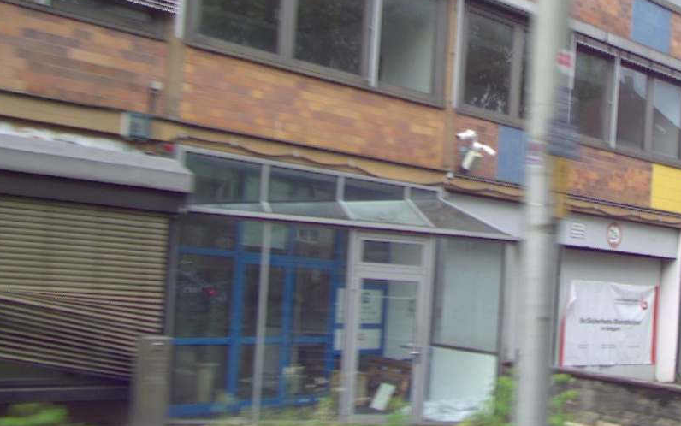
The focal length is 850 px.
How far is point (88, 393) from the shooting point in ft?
34.7

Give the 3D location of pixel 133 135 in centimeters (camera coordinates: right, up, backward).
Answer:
(-267, 95, -1153)

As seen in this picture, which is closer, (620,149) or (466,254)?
(466,254)

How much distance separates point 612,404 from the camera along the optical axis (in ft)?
35.7

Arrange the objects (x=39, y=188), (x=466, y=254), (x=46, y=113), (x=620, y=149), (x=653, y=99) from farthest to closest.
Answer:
1. (x=653, y=99)
2. (x=620, y=149)
3. (x=466, y=254)
4. (x=46, y=113)
5. (x=39, y=188)

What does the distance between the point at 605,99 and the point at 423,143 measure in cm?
513

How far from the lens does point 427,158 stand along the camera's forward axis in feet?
46.9

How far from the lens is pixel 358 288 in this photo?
1481cm

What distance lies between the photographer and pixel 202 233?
11.8m

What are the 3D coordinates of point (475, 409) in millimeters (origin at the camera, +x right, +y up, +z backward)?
(2071, -2901, -12759)

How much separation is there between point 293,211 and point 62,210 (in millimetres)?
4056

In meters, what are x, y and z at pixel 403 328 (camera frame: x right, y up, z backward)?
(1.13, -1.97, -14.94)

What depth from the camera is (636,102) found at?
20.1 metres

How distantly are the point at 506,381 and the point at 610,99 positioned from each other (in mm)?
7233

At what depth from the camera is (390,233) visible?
1238cm

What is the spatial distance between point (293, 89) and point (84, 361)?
191 inches

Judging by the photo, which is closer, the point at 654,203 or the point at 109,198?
the point at 109,198

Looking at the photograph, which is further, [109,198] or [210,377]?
[210,377]

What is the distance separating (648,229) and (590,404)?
25.6 ft

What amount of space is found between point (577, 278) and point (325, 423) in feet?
24.7

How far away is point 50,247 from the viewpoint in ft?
34.0

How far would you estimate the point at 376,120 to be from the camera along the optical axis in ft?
44.9

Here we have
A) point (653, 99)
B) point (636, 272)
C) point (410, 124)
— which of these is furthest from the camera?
point (653, 99)
